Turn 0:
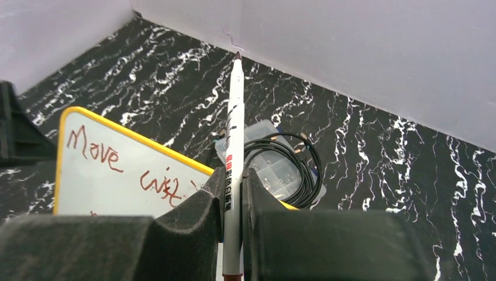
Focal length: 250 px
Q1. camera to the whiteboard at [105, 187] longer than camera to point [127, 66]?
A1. No.

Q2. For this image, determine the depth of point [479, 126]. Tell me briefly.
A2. 59.6 centimetres, roughly.

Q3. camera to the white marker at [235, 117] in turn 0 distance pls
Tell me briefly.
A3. Close to 14.3 centimetres.

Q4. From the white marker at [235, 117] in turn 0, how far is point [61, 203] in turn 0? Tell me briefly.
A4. roughly 31.2 centimetres

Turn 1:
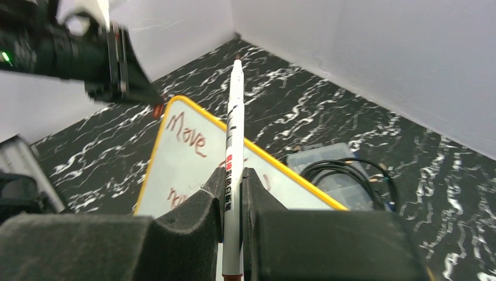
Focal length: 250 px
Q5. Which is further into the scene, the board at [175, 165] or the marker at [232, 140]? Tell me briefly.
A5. My answer is the board.

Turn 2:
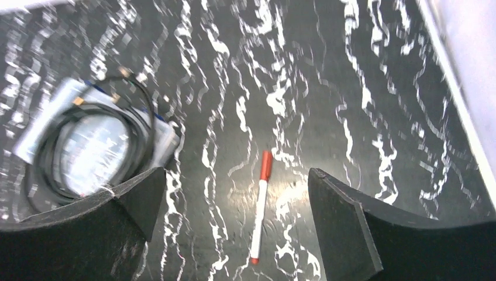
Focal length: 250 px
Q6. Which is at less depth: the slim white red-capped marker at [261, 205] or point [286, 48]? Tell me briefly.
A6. The slim white red-capped marker at [261, 205] is in front.

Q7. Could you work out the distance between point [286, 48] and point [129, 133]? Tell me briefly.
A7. Approximately 26.4 centimetres.

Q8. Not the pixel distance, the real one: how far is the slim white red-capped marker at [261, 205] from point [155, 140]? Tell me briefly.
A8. Estimated: 16.0 centimetres.

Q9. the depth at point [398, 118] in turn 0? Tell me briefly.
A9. I'd estimate 65.7 centimetres.

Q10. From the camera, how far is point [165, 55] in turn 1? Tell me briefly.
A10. Roughly 79.9 centimetres from the viewpoint.

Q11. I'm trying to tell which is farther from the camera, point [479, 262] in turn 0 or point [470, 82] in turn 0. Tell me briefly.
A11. Point [470, 82] in turn 0 is the farther one.

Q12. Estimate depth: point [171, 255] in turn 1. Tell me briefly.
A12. I'd say 4.0 centimetres.

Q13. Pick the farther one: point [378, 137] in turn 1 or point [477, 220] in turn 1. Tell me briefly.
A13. Point [378, 137] in turn 1, I'd say.

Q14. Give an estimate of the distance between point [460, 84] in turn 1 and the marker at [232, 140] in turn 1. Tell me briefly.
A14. I get 62.6 centimetres.

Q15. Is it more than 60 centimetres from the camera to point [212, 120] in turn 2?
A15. No.

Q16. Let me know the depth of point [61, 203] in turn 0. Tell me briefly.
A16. Close to 32.6 centimetres.

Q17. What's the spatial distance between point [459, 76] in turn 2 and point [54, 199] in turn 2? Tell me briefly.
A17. My estimate is 55.8 centimetres.

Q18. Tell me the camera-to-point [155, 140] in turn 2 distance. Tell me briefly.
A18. Its depth is about 32.4 centimetres.

